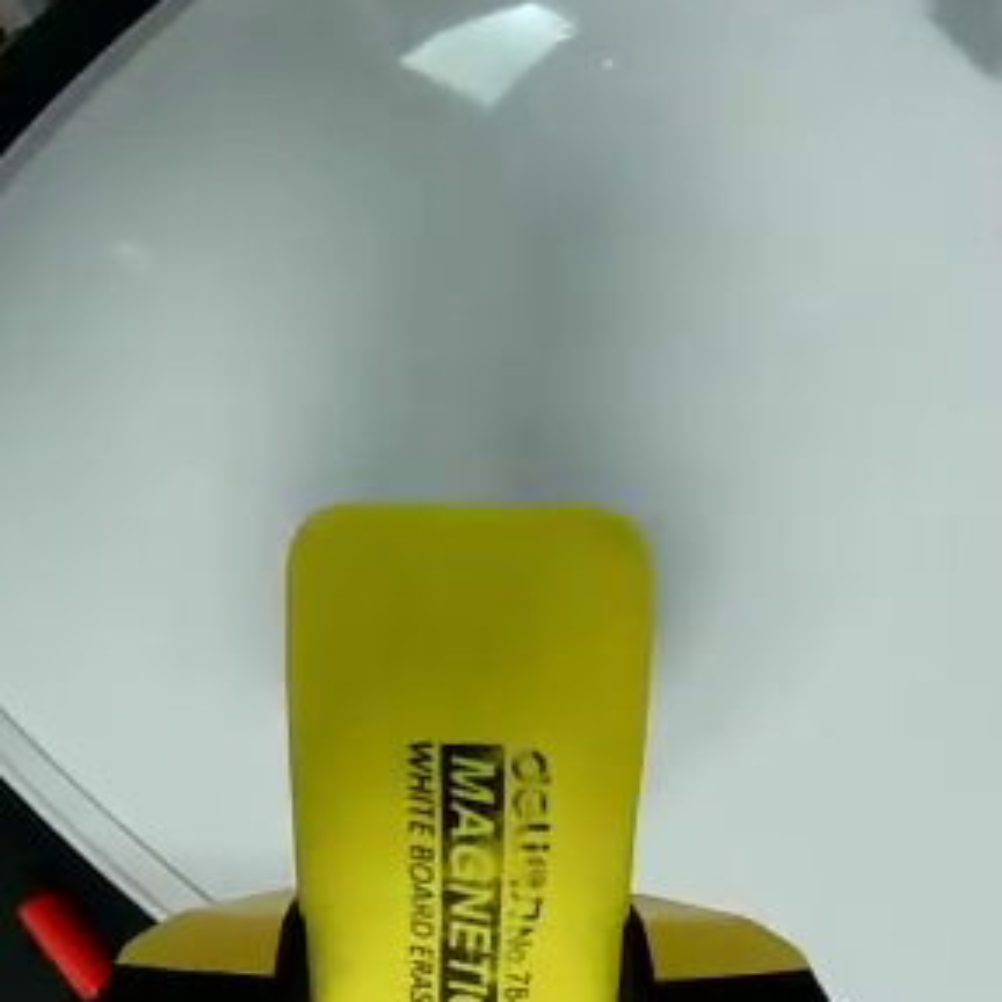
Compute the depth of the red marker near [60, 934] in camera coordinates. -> 18.2 centimeters
